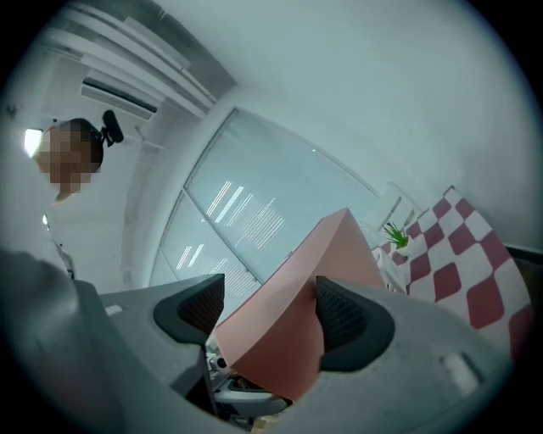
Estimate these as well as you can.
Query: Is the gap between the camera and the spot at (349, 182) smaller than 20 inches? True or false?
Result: false
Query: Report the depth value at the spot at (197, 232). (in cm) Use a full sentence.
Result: The camera sees the spot at (197, 232) at a depth of 130.1 centimeters.
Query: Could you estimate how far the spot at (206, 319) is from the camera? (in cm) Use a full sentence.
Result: The spot at (206, 319) lies at roughly 6.1 centimeters from the camera.
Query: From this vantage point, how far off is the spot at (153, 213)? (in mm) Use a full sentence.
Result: The camera is separated from the spot at (153, 213) by 1723 millimeters.
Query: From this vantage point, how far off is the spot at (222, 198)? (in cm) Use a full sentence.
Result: Looking through the camera, the spot at (222, 198) is about 117.1 centimeters away.
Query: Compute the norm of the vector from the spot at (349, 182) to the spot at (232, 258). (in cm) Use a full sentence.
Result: Taking depth into account, the spot at (349, 182) and the spot at (232, 258) are 114.5 centimeters apart.
